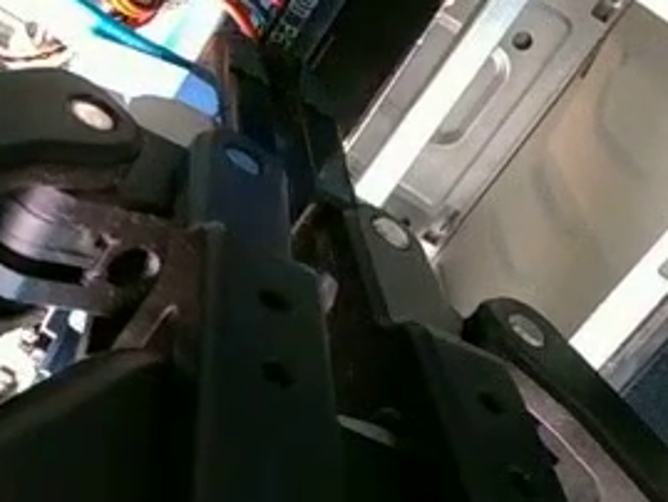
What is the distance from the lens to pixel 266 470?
0.076 metres

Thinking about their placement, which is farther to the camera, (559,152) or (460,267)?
(460,267)

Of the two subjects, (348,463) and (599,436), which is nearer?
(348,463)

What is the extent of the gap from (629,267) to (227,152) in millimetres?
75

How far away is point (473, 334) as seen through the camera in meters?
0.126

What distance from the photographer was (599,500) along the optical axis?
11.2cm

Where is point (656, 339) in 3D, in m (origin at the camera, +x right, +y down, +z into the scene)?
(0.048, 0.013, 0.156)

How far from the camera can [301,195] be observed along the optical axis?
13.2 cm

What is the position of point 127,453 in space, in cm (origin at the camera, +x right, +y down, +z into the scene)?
(-1.7, 1.6, 7.9)

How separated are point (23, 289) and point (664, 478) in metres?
0.073

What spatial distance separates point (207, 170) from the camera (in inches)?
4.50

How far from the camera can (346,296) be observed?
120 mm

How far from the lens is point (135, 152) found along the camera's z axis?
11.2 centimetres

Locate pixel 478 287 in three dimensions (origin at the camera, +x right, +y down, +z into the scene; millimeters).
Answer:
(39, 10, 284)

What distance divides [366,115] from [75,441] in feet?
0.313

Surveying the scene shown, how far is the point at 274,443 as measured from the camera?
0.079m

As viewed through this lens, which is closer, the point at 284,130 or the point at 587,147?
the point at 284,130

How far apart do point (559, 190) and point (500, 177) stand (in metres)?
0.056

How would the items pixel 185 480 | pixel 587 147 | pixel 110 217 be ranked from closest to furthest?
pixel 185 480 < pixel 110 217 < pixel 587 147

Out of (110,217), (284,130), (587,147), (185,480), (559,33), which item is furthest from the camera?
(559,33)

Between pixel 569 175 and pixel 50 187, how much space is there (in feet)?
0.609

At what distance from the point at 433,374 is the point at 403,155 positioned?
0.230 feet

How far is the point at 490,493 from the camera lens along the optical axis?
0.285 feet
